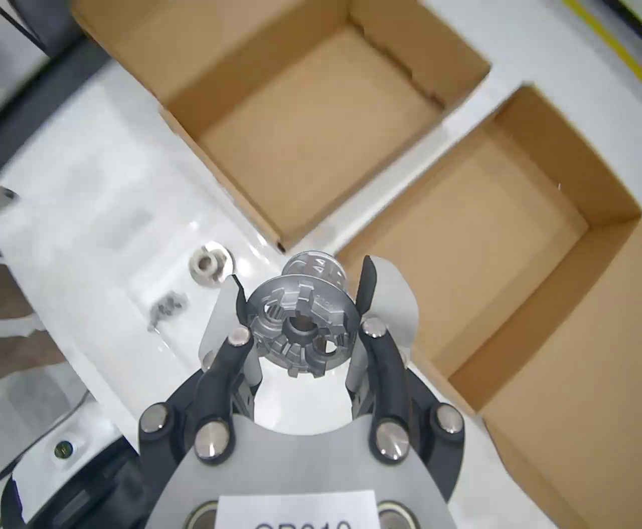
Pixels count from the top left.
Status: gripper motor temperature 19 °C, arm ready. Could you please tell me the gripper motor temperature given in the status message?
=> The gripper motor temperature is 19 °C.
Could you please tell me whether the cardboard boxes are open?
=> Yes, they are open.
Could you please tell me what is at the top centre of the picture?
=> It is an open, empty brown cardboard box.
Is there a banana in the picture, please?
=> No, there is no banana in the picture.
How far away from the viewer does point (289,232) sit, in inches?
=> Approximately 11.9 inches
